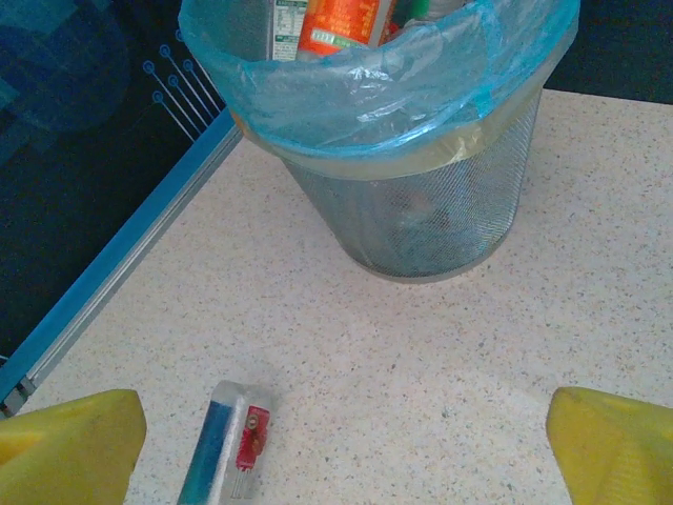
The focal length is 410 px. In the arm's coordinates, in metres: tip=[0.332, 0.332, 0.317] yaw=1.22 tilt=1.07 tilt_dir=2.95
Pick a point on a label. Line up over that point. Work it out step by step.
Label: at (288, 23)
Spot straight below the gripper: (448, 496)
Error right in the picture ≈ -0.059 m
Error up in the picture ≈ 0.309 m
Picture right, in the arm's axes = (cos(yaw), sin(yaw)) = (cos(1.22), sin(1.22)) = (0.344, 0.939)
Picture up, in the arm's axes = (-sin(yaw), cos(yaw)) = (-0.939, 0.344)
Move = error right × picture right + error up × picture up = -0.059 × (0.344, 0.939) + 0.309 × (-0.939, 0.344) = (-0.310, 0.051) m
New position = tip + move = (0.332, 0.332) + (-0.310, 0.051) = (0.022, 0.383) m
Distance to move = √((-0.310)² + 0.051²) = 0.314 m
Lined up to begin with (within 0.02 m)? 0.314 ≥ 0.02, so no
